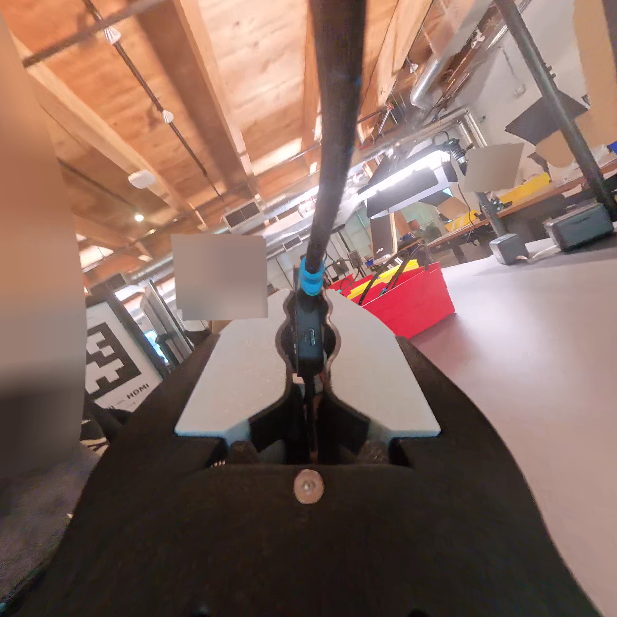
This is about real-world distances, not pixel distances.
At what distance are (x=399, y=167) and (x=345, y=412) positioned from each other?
0.91m

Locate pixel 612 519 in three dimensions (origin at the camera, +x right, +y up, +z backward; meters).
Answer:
(0.151, -0.105, -0.129)

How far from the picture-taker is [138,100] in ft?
8.61

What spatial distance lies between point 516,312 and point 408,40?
4.55 m

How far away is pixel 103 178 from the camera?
3.31m

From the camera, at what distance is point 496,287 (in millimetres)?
509

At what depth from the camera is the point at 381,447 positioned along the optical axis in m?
0.06

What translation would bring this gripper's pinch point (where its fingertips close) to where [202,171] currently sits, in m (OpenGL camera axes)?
(-1.680, 2.160, -3.951)

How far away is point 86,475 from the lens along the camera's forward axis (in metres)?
0.25

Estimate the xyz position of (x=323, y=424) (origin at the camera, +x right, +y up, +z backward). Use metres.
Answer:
(0.007, -0.053, -0.118)

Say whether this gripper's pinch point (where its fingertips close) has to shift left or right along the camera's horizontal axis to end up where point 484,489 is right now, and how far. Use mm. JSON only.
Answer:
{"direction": "right", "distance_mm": 36}

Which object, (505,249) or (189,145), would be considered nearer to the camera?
(505,249)

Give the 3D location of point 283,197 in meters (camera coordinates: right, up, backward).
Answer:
(-0.458, 2.061, -4.819)

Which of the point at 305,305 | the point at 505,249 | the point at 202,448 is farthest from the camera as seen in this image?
the point at 505,249

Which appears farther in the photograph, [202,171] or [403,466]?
[202,171]

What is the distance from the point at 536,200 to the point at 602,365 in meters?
2.09

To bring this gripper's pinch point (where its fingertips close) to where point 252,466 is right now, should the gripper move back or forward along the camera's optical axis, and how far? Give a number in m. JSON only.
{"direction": "back", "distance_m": 0.091}

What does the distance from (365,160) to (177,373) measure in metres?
5.80

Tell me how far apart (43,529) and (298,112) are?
5.01 m

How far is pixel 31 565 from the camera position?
0.578 feet

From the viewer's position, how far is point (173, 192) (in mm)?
3888

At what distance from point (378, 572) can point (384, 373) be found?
4.7 cm

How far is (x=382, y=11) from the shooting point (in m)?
3.13

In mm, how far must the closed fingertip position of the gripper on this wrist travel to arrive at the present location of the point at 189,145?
4337

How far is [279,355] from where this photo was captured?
0.281 ft

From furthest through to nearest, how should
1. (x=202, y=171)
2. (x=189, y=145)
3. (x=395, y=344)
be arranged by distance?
(x=202, y=171)
(x=189, y=145)
(x=395, y=344)

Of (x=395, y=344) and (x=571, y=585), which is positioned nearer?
(x=571, y=585)
